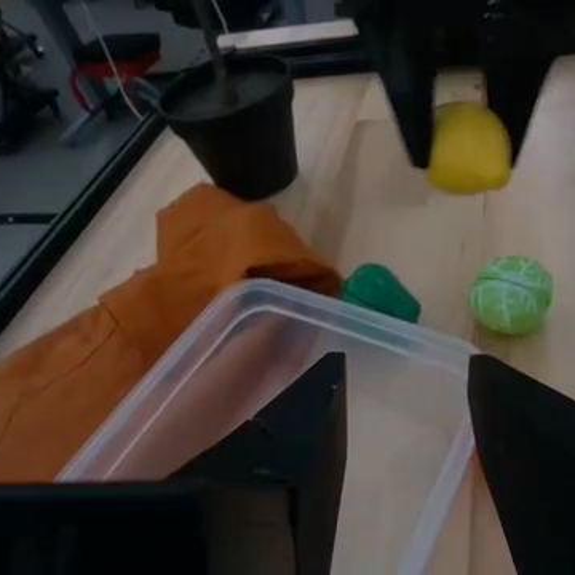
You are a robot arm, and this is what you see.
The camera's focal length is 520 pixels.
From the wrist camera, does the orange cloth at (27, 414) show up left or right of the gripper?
left

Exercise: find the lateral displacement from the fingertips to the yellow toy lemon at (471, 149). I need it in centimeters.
right: 3.7 centimeters

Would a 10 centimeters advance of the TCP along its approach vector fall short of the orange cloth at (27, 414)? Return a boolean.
true

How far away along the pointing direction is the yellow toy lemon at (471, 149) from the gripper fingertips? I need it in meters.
~0.139 meters

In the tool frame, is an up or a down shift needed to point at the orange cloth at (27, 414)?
down

